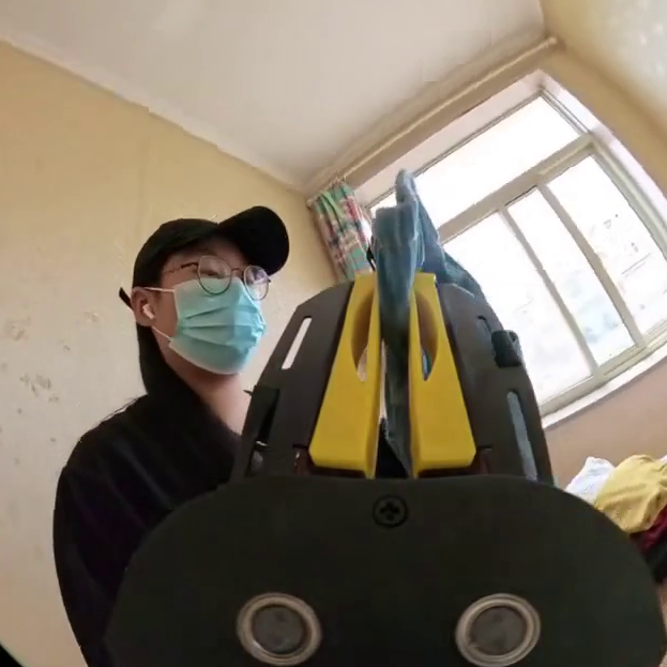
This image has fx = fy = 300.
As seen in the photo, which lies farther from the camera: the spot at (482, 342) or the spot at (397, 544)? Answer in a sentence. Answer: Out of the spot at (482, 342) and the spot at (397, 544), the one further from the camera is the spot at (482, 342).
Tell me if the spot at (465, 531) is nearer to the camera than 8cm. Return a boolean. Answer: true
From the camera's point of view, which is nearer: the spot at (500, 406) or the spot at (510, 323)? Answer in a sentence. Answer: In this photo, of the spot at (500, 406) and the spot at (510, 323), the one closer to the camera is the spot at (500, 406).
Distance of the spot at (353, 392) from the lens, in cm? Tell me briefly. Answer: The camera is separated from the spot at (353, 392) by 7.7cm.
